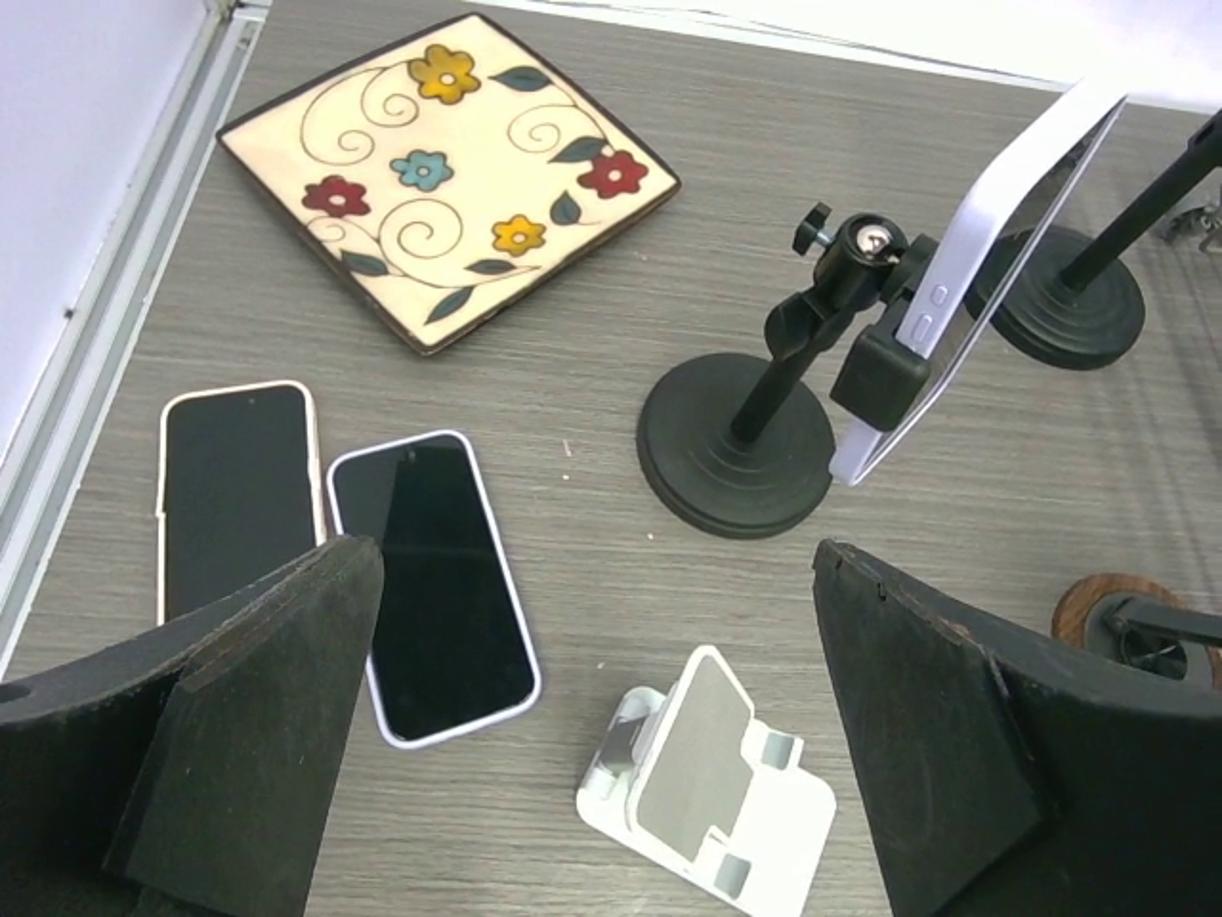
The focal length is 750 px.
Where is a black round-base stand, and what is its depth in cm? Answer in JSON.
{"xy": [732, 488], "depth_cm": 39.5}
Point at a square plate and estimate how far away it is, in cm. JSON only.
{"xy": [443, 167], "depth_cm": 47.4}
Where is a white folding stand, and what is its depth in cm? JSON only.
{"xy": [694, 784], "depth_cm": 25.8}
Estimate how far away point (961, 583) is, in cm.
40.7
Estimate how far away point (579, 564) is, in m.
0.386
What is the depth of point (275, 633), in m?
0.102
